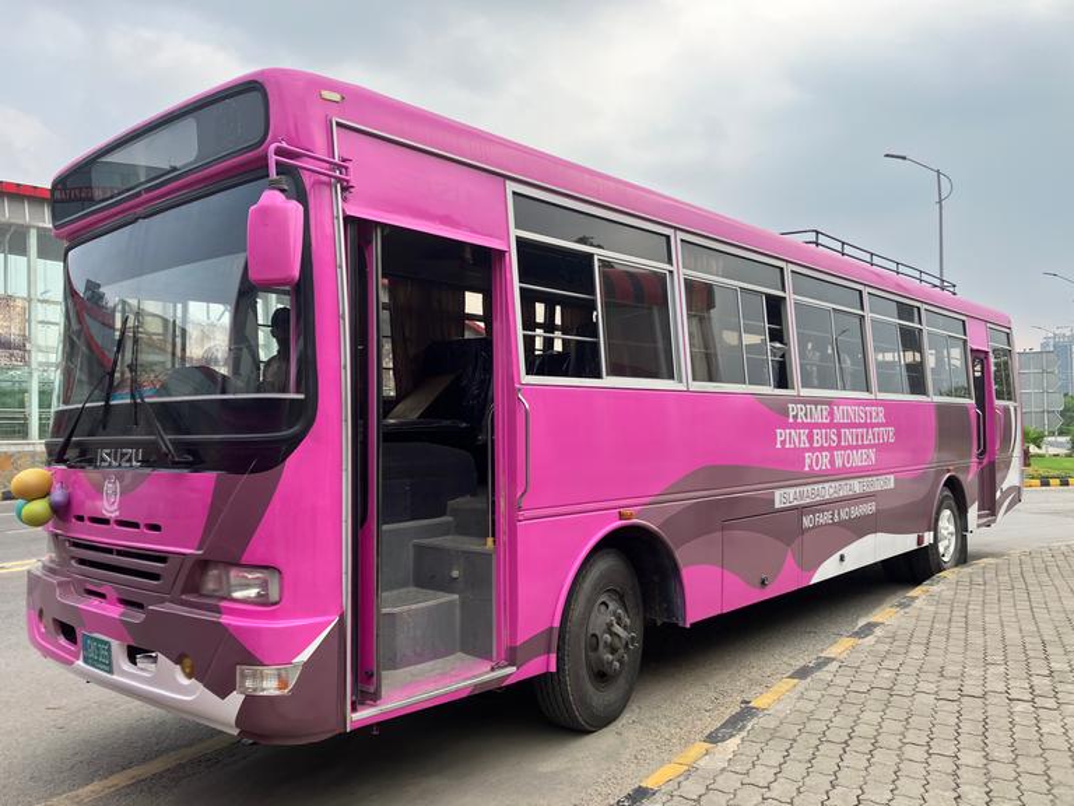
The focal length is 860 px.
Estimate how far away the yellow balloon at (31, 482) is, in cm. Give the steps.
Opposite edges: (10, 484), (52, 484)
True size ≈ 20.8 cm
Size in pixels = 52 - 10 = 42 px
Distance from the camera = focal length · true size / size in pixels = 860 · 20.8 / 42 = 425.9 cm
